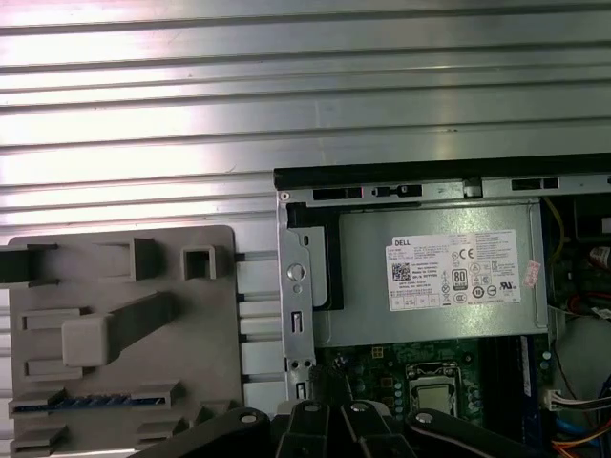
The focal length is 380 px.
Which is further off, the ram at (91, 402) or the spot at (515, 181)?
The ram at (91, 402).
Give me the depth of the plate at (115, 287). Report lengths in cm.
36.1cm.
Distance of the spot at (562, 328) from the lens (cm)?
36.6cm.
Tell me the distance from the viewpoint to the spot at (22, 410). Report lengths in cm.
33.5cm.
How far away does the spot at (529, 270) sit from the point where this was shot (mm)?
218mm.
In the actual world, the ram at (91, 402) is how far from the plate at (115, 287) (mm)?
107mm.
